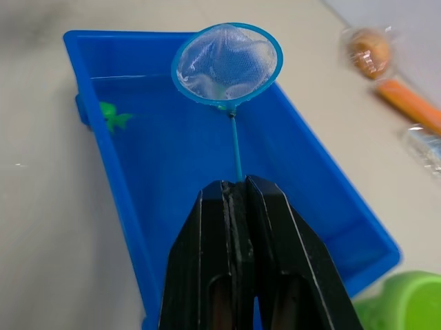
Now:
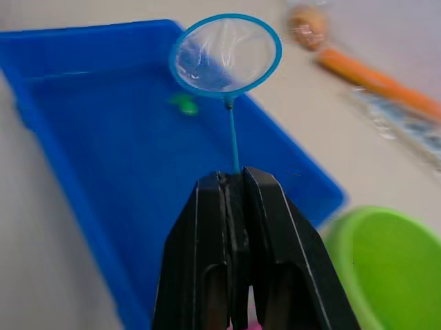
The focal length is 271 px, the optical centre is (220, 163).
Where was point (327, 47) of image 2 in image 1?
[389, 78]
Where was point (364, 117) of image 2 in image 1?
[421, 161]
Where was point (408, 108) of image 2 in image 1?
out of view
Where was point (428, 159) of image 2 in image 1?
out of view
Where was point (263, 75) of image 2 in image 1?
moved
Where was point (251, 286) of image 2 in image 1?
on the gripper
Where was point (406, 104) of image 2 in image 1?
out of view
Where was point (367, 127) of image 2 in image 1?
[424, 173]
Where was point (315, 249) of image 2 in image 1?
on the gripper
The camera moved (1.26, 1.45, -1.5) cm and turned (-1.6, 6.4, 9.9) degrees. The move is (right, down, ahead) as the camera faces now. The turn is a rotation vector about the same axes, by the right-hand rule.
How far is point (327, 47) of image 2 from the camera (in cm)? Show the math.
Same point in image 1: (389, 78)
Lens distortion: small
With the camera's turn undone = (389, 78) rotated by (1.6, -6.4, -9.9) degrees = (335, 51)
Parallax in x = 335 - 327 = 8 px, too small to triangulate
Depth by eye ~ 61.0 cm
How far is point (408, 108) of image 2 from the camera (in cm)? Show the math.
Same point in image 1: out of view, so can't triangulate
Depth by eye ~ 51.3 cm
